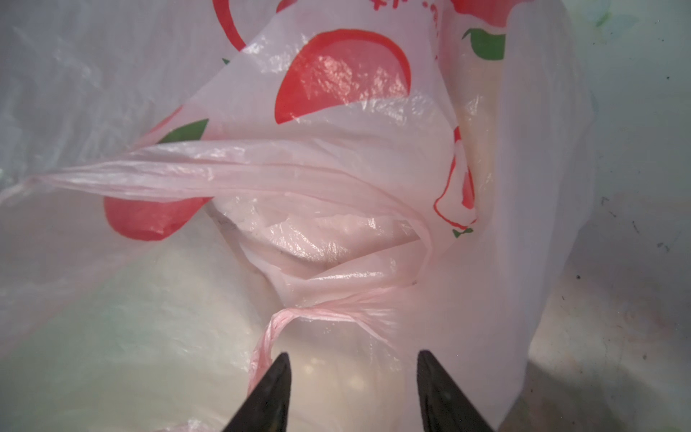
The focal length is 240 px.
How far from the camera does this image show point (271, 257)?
215 mm

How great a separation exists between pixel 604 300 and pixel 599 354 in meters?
0.04

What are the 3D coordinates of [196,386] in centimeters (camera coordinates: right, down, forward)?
(-13.3, 13.5, 21.3)

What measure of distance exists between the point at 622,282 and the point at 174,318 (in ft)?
1.26

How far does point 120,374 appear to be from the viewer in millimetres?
218

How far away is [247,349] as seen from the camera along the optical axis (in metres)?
0.21

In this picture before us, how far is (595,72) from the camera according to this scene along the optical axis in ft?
0.70

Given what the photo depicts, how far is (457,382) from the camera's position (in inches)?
7.70

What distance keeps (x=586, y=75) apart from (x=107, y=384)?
1.629 ft

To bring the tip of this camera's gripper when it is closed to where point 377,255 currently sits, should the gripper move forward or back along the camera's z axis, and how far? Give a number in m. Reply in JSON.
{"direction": "forward", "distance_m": 0.111}

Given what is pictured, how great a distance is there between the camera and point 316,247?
0.21 meters

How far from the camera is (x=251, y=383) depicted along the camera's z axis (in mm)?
207

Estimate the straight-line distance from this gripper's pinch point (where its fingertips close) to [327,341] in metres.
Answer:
0.12

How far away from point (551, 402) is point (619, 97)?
247mm

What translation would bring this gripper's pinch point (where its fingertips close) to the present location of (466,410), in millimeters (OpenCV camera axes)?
(32, -3, -30)

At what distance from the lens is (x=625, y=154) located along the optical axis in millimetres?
206

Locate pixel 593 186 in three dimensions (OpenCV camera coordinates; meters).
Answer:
(0.209, -0.029, 0.205)

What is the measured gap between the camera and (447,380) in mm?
76

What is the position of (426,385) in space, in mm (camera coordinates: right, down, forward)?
(27, 52, 83)

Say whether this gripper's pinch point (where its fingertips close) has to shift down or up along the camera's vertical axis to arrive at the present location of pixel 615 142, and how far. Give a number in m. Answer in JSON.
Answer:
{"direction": "up", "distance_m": 0.115}

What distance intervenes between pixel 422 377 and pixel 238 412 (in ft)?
0.20

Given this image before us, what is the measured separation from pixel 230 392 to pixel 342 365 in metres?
0.10
